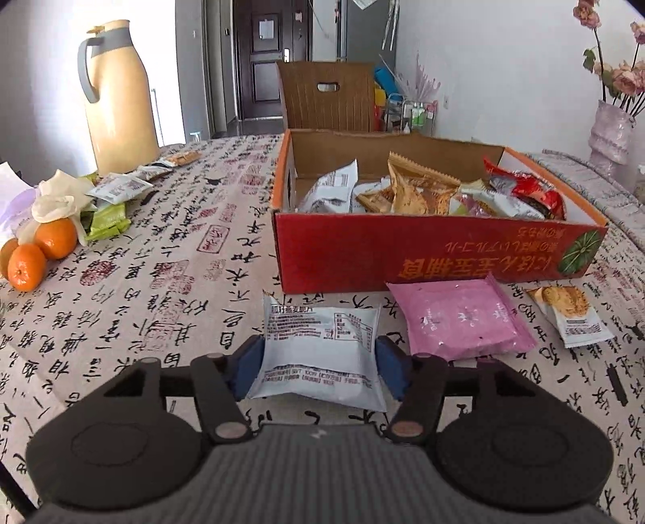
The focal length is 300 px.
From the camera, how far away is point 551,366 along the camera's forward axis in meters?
0.164

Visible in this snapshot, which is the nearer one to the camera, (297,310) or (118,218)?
(297,310)

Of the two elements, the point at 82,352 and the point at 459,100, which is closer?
the point at 82,352

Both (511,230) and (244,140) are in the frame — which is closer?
(511,230)

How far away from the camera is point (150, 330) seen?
0.191m

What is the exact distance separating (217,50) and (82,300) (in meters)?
3.990

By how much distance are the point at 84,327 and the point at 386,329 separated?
237 millimetres

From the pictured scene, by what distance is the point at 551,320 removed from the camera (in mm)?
193

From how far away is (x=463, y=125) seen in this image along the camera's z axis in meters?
1.463

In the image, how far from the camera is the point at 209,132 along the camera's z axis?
2.990 metres

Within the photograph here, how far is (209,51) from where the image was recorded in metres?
2.767

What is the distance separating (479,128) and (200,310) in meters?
1.630

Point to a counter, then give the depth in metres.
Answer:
(169, 258), 0.257 metres

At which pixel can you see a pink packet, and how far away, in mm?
[460,319], 179 mm

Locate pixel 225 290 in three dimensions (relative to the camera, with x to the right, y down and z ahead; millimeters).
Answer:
(-74, 17, 226)

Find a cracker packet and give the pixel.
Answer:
(573, 315)

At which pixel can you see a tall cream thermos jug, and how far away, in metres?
[121, 97], 0.378 metres

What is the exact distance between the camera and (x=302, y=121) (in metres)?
1.023

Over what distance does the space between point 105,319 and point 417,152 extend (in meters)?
0.405

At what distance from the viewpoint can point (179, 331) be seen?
0.193 m

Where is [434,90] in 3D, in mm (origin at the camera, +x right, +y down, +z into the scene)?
(797, -1243, 1736)
